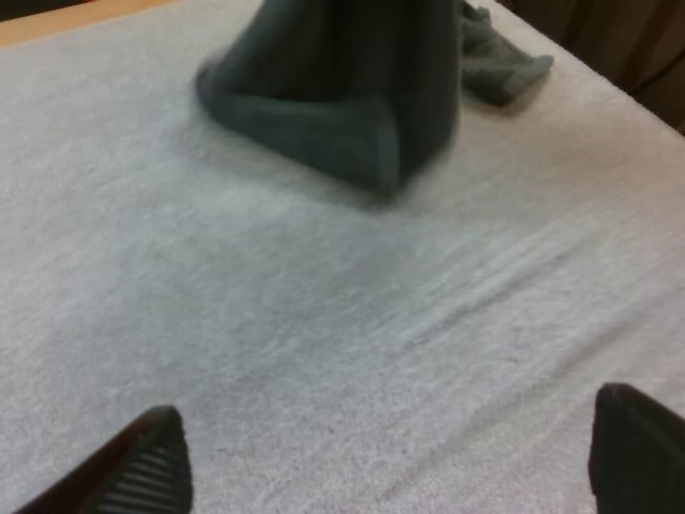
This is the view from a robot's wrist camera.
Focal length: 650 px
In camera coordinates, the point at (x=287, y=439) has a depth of 404 mm.
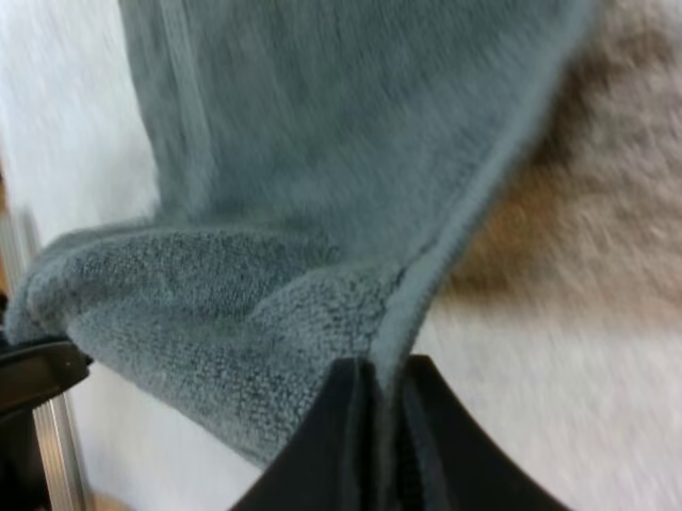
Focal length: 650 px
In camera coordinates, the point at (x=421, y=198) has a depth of 229 mm.
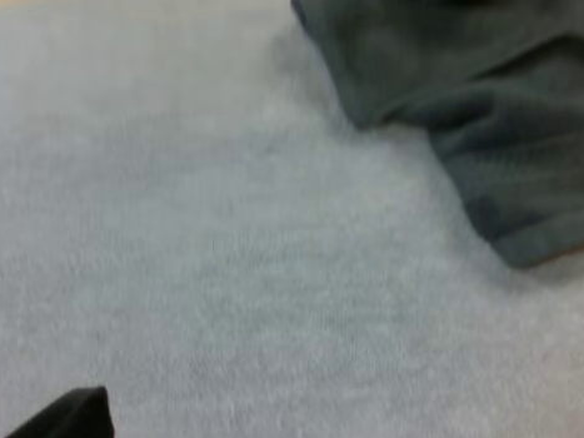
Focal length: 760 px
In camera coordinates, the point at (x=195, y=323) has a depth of 463 mm.
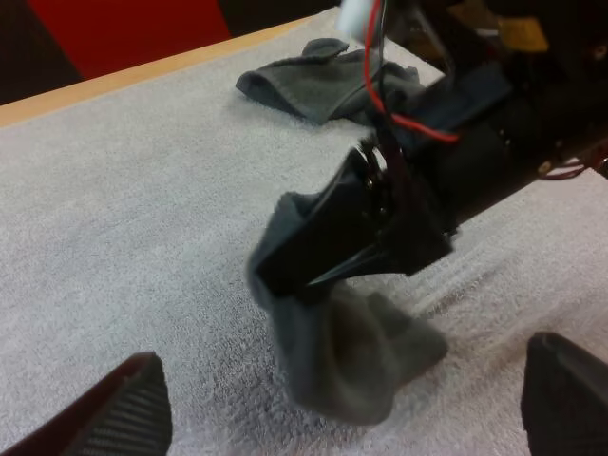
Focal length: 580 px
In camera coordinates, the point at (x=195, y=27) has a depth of 1111 mm.
